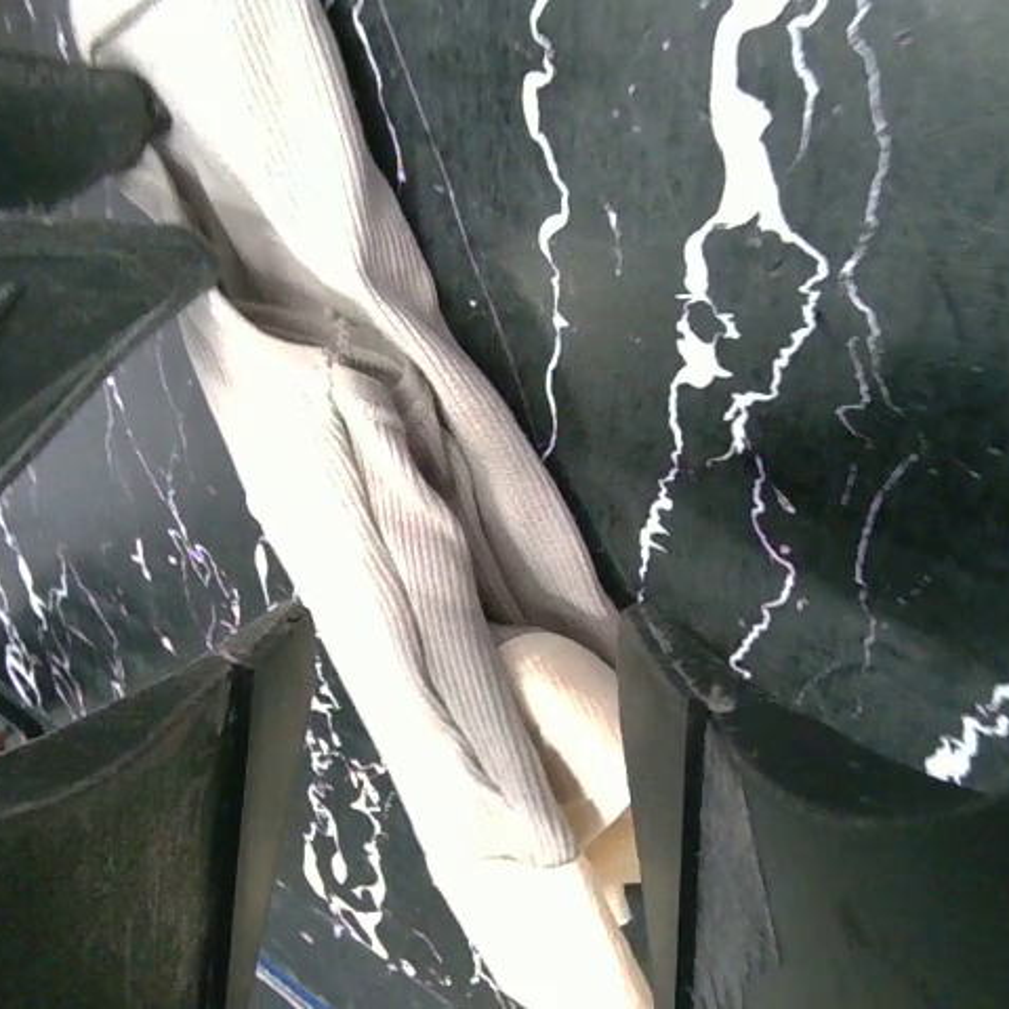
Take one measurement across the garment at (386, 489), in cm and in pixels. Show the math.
Real size ≈ 6.0 cm
Edge pixels: (271, 546), (516, 426)
Size in pixels = √((516 - 271)² + (546 - 426)²) = 273 px
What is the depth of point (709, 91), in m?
0.14
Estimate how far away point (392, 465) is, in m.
0.18
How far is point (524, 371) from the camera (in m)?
0.18
